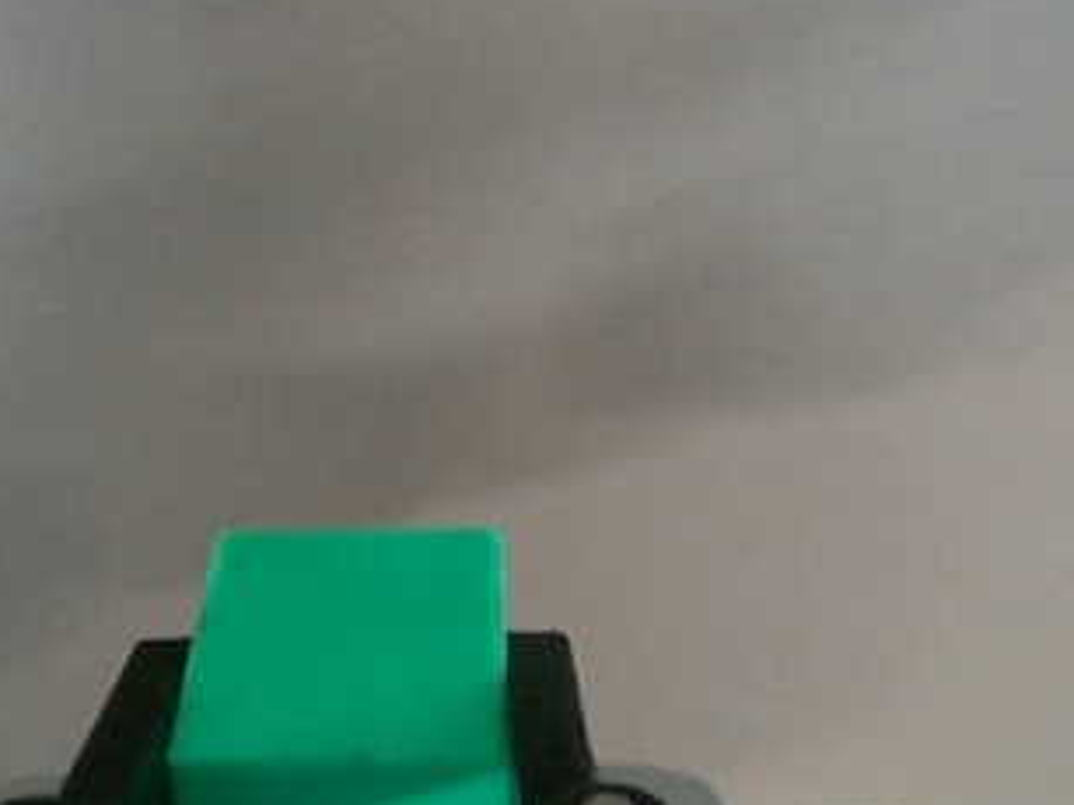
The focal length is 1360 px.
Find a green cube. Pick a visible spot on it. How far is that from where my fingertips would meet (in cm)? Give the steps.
Where the fingertips would meet: at (349, 705), depth: about 16.4 cm
Green cube: at (351, 736), depth: about 13.9 cm
Forward = object depth - fingertip depth = 13.9 - 16.4 = -2.5 cm
Right of the fingertips: about 0.2 cm
Down from the fingertips: about -0.6 cm
Straight-line distance = sqrt(forward^2 + right^2 + down^2) = sqrt((-2.5)^2 + 0.2^2 + (-0.6)^2) = 2.6 cm
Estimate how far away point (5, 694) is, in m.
0.265
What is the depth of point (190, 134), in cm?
21.3
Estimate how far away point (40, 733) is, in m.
0.268
